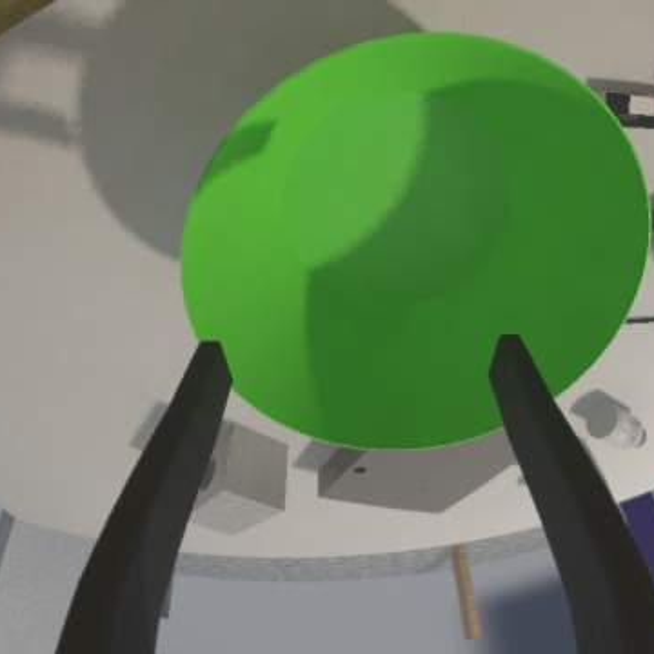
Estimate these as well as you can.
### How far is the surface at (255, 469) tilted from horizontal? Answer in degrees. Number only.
90

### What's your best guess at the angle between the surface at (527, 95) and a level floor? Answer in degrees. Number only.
77

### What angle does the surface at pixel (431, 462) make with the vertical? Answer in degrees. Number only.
90

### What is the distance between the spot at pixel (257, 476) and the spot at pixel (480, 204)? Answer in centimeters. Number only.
30.6

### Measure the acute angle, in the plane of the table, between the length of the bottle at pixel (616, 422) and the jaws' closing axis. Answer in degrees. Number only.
32

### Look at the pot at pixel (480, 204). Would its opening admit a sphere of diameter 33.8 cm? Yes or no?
No

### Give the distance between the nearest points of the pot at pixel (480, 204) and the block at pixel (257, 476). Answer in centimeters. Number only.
16.4

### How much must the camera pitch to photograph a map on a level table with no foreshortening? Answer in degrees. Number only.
40

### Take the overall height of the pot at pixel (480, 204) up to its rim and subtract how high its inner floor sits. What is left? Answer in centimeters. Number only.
10.5

